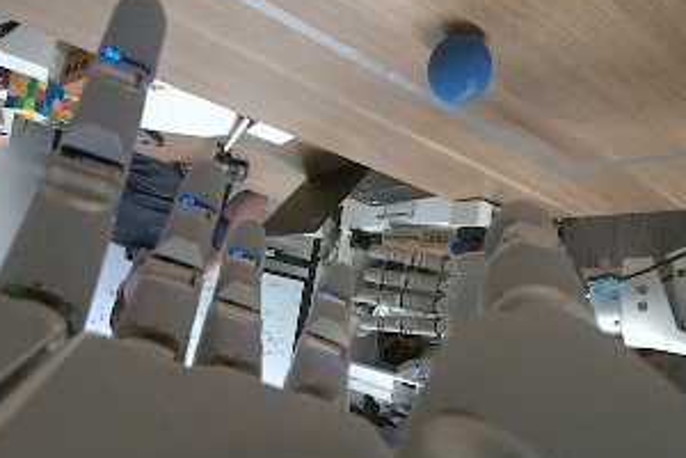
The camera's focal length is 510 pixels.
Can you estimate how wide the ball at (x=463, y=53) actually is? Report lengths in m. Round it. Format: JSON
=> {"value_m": 0.05}
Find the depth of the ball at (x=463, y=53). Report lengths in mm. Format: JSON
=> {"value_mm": 431}
